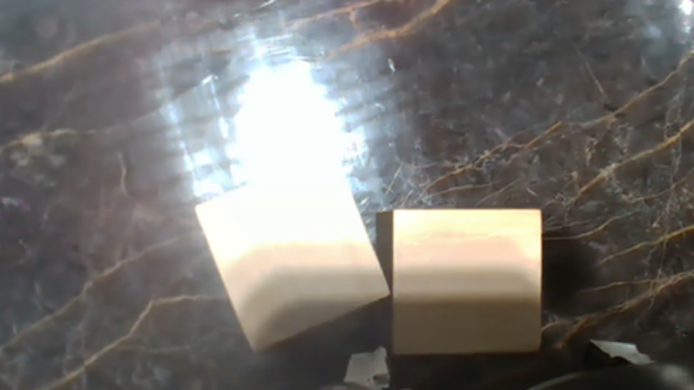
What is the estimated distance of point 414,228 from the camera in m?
0.207

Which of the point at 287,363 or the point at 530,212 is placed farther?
the point at 287,363

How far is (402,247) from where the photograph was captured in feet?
0.676

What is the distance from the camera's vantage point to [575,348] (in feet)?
0.854

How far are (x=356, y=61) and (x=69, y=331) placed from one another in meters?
0.150

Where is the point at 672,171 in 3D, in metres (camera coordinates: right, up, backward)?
(0.137, 0.010, -0.267)

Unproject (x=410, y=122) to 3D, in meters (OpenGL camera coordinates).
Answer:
(0.026, 0.029, -0.257)

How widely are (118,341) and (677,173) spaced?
236mm

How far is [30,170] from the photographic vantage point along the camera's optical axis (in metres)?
0.244

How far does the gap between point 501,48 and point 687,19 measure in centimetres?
8.3

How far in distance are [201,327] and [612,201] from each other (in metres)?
0.175

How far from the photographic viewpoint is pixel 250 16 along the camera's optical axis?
0.253 metres

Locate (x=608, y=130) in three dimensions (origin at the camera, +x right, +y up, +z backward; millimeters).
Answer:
(109, 27, -265)

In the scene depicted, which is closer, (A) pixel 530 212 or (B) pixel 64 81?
(A) pixel 530 212

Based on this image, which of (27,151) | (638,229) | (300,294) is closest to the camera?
(300,294)

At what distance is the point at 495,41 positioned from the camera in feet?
0.859

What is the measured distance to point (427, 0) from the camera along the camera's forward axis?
0.852 feet

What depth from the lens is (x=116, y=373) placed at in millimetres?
244

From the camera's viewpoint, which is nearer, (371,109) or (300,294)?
(300,294)

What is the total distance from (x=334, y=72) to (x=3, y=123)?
12.4 centimetres

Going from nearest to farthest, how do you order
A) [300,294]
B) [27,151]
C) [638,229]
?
[300,294] < [27,151] < [638,229]

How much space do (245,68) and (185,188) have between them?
0.170ft

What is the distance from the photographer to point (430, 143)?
10.15 inches
